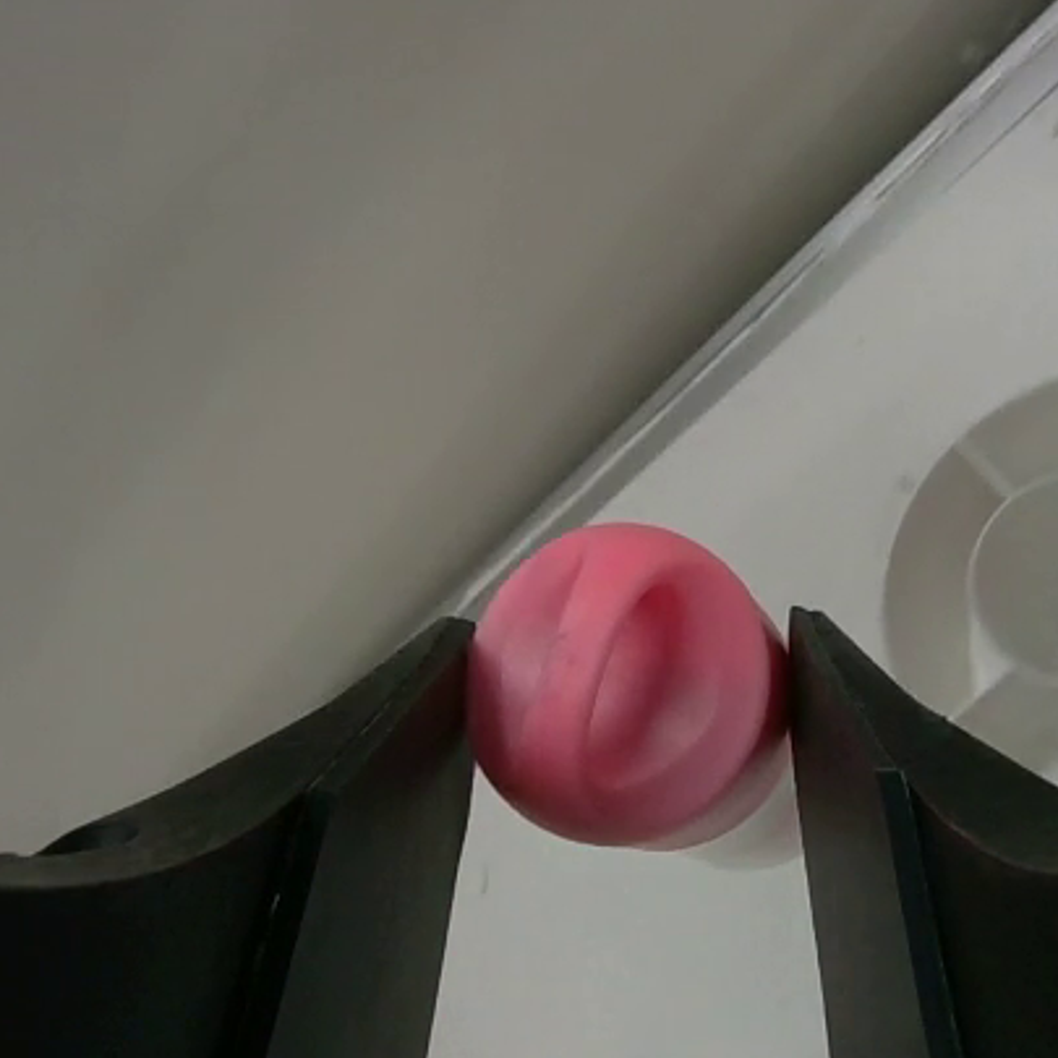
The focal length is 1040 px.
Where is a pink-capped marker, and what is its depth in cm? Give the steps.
Pixel: (628, 701)
Opposite edges: (500, 795), (738, 580)
Size in the image = sqrt((738 - 500)^2 + (795 - 580)^2) = 321 px
Real size: about 4.2 cm
Depth = focal length * real size / size in the image = 1040 * 4.2 / 321 = 13.6 cm
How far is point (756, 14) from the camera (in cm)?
47.7
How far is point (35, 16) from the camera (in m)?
0.37
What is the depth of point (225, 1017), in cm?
6.3
